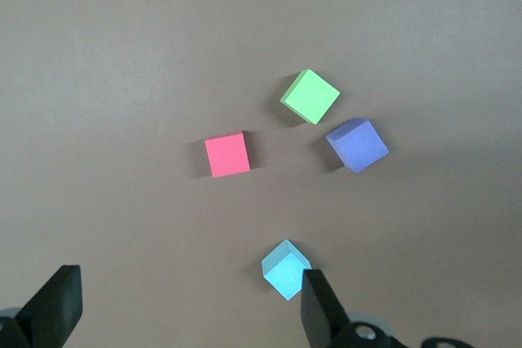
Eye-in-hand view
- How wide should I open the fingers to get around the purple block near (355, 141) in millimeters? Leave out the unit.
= 66
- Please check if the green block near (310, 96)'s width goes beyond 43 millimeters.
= yes
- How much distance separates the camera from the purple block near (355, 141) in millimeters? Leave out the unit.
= 574
